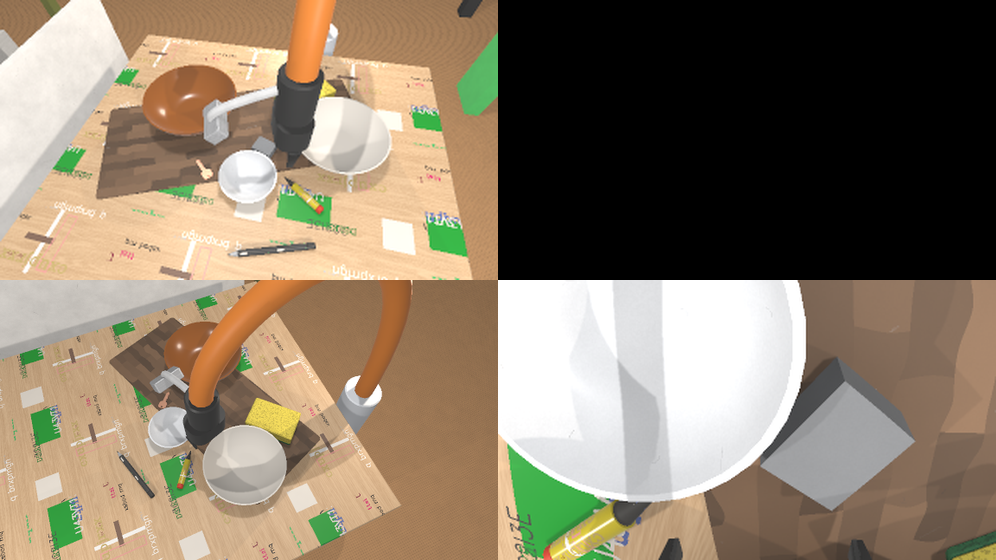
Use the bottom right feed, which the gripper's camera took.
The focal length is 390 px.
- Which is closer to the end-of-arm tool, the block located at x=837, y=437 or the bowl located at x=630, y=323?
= block
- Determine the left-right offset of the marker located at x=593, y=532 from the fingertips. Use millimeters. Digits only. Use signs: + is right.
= -75
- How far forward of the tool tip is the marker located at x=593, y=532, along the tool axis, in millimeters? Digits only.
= 14
